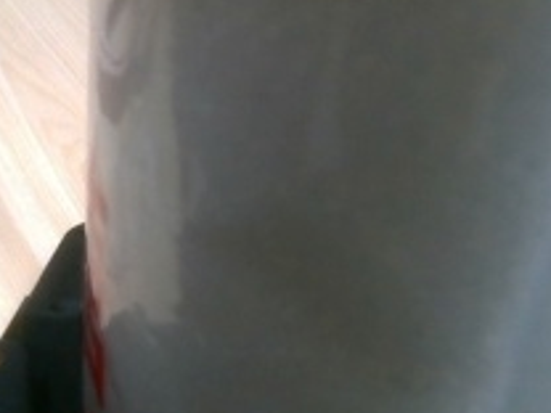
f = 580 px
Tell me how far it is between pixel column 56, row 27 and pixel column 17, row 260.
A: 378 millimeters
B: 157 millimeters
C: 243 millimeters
C
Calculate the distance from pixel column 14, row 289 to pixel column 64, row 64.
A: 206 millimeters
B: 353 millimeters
A
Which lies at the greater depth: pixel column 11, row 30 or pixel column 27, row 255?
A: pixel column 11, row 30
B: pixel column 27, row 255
A
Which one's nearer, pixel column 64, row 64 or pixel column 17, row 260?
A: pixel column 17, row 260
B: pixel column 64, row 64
A
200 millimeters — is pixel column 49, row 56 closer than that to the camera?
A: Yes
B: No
B
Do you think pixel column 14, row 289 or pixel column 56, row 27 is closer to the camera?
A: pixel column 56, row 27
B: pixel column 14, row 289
B
